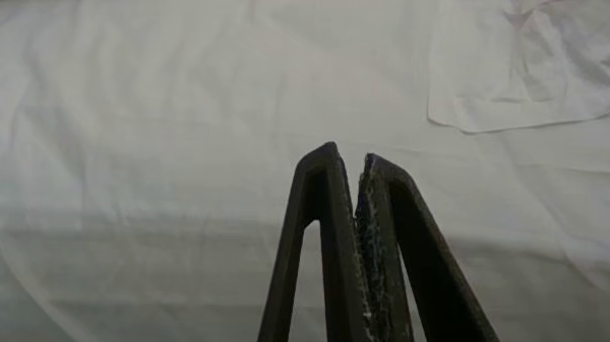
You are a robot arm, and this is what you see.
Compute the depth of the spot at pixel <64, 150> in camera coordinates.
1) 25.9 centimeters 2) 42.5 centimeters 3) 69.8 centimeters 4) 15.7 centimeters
2

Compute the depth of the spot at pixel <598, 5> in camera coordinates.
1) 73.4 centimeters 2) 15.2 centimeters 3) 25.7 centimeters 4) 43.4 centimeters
4

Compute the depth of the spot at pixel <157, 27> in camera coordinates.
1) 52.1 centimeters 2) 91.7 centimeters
1

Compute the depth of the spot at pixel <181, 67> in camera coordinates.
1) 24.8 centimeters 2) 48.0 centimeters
2

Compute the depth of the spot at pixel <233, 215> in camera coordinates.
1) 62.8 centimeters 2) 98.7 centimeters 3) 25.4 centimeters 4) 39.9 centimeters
4

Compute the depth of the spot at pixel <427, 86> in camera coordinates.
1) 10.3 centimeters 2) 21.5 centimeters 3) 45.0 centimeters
3

